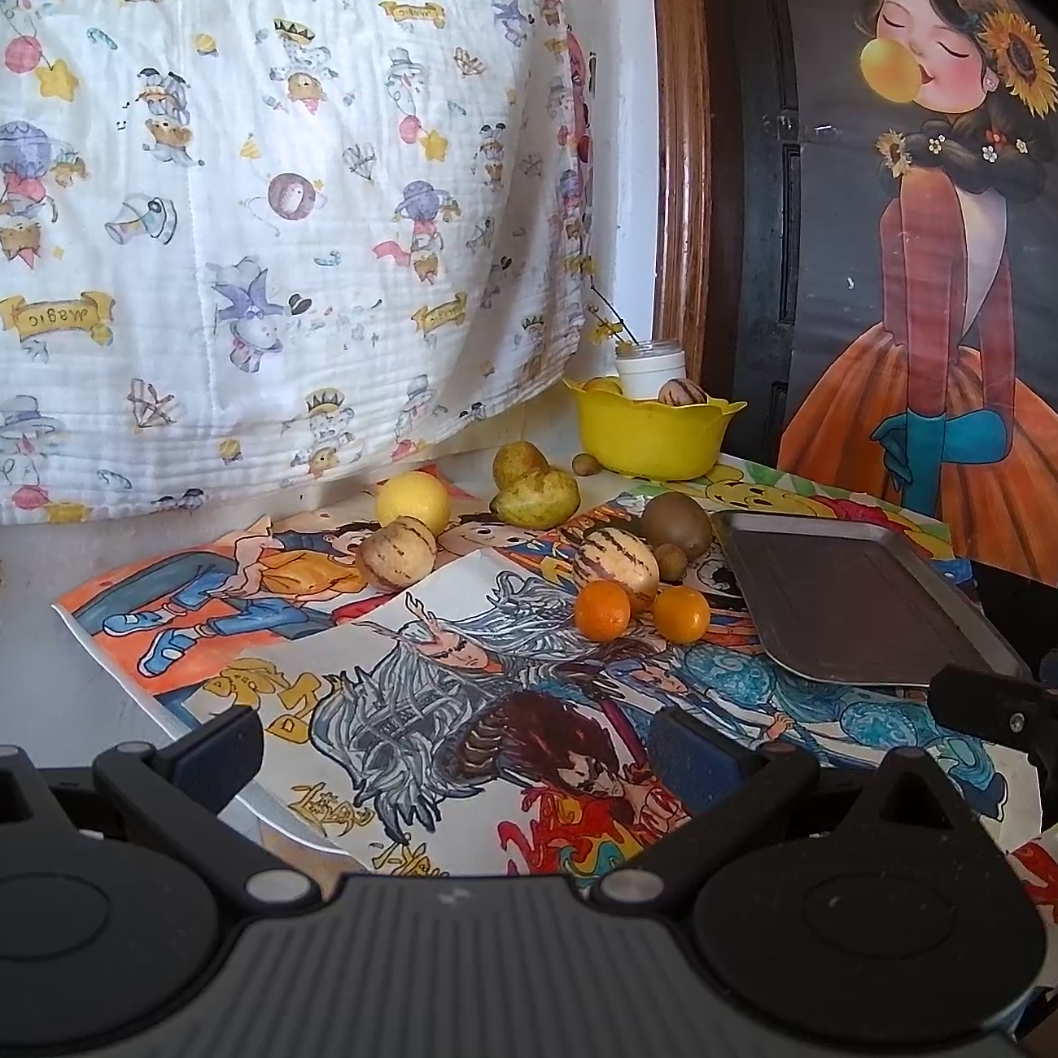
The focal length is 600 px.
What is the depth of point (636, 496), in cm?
60.7
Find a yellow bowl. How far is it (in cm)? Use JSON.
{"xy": [637, 439], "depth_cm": 62.8}
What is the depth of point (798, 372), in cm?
84.6
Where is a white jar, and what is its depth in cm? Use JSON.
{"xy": [646, 365], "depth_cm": 61.7}
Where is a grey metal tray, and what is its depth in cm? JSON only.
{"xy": [845, 604], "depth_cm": 37.8}
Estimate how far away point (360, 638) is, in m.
0.311
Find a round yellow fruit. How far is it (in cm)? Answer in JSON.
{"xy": [416, 494], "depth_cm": 43.1}
